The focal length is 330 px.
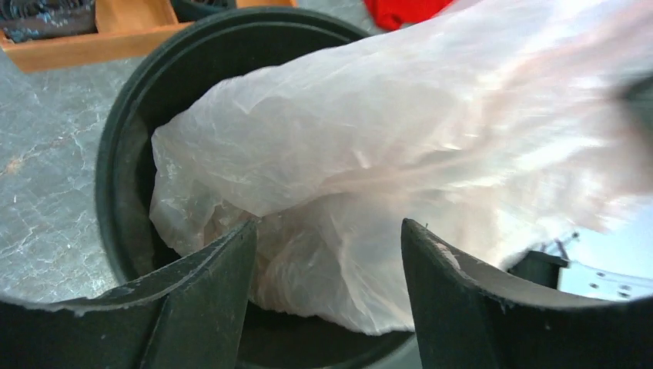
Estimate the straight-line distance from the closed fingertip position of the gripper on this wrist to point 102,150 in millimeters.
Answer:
120

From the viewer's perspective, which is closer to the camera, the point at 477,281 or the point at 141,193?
the point at 477,281

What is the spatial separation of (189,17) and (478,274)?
0.457 m

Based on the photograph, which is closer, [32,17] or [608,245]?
[32,17]

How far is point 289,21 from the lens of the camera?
0.226 meters

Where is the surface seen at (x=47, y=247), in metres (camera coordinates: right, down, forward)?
(-0.306, 0.067, 0.354)

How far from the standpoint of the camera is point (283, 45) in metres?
0.243

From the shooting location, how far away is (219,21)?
203 mm

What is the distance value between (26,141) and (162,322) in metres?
0.431

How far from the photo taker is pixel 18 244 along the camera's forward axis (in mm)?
345

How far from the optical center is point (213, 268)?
9.4cm

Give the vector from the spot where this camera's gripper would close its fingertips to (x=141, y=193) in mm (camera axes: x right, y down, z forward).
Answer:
(-112, -14, 48)

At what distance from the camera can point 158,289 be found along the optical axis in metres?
0.075

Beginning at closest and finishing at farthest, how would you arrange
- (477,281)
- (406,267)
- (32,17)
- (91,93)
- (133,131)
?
(477,281)
(406,267)
(133,131)
(32,17)
(91,93)

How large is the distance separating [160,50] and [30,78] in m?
0.314

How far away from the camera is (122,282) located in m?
0.161

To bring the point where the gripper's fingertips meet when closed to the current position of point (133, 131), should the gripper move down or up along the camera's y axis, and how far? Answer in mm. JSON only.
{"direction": "up", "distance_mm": 48}

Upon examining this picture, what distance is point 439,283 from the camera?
96 millimetres

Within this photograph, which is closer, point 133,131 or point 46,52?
point 133,131

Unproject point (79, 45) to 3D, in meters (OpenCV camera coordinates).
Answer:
(-0.281, -0.156, 0.367)

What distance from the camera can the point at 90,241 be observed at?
371 mm

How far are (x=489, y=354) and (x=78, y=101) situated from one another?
0.484 m

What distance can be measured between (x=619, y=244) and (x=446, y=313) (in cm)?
79.7

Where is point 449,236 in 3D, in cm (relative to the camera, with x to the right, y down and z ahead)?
(6.0, 2.6, 16.8)

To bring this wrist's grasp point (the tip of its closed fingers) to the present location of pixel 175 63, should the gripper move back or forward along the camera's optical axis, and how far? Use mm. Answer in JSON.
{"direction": "forward", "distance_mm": 46}

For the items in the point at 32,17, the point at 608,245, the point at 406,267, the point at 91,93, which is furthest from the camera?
the point at 608,245

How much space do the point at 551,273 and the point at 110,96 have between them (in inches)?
24.48
